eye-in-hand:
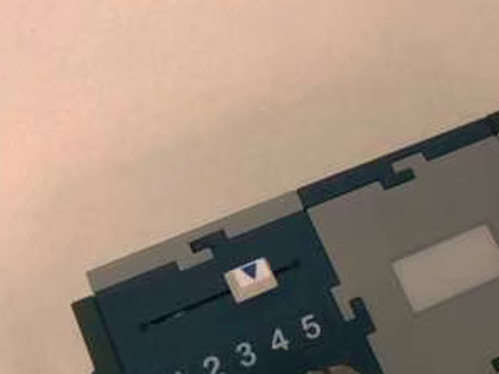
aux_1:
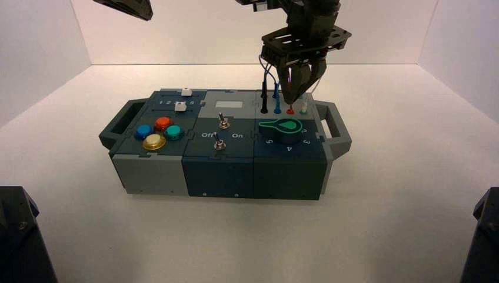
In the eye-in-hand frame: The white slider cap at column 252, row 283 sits 0.307 m from the camera.
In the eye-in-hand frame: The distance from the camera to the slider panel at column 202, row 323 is 0.307 m.
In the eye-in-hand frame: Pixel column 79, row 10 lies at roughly 0.465 m from the camera.
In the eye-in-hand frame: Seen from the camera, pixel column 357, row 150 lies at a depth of 0.434 m.
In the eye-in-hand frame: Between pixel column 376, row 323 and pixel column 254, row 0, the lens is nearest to pixel column 376, row 323.
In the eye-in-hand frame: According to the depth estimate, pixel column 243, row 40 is 0.461 m from the camera.
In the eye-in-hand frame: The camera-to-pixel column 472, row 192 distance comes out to 0.334 m.
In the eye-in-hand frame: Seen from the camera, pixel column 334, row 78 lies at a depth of 0.452 m.
